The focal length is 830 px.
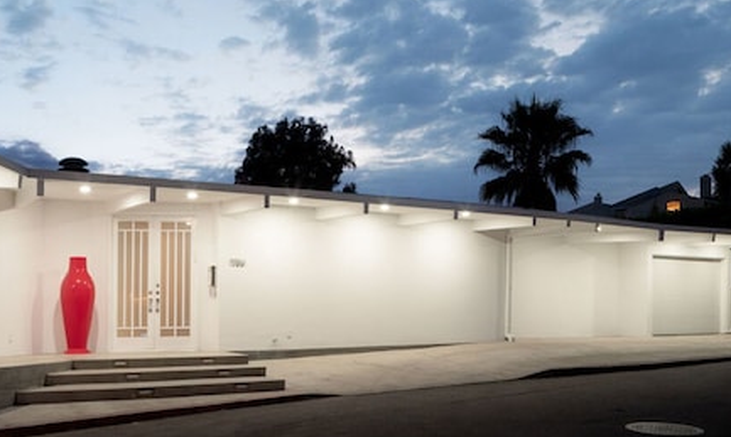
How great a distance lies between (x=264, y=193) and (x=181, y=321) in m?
2.73

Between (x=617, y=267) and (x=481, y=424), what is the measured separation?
13021 millimetres

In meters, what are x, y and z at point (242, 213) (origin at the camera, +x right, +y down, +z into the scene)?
(-2.14, -0.09, 14.26)

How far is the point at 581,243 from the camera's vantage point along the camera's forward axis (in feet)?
65.3

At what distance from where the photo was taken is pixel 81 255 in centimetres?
1334

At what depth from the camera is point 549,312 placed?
19.1 meters

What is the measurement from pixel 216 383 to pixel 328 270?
4506mm

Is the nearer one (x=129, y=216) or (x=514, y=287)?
(x=129, y=216)

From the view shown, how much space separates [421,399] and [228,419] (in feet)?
8.78

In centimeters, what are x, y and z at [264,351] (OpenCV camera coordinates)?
(-179, 235, 1450)

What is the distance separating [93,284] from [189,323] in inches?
72.2

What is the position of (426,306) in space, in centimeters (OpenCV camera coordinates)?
(122, 177, 1678)

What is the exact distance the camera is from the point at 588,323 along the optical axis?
20.0 m

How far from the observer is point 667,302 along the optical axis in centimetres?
2169

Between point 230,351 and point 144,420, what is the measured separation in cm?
454

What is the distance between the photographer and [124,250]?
13632 mm

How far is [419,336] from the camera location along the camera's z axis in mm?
16720

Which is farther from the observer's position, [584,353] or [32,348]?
[584,353]

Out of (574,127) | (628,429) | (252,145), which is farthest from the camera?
(252,145)

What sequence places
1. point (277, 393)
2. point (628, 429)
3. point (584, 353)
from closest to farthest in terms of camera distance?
point (628, 429)
point (277, 393)
point (584, 353)

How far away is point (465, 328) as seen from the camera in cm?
1745

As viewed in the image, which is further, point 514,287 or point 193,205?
point 514,287

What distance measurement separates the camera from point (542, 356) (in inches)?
598
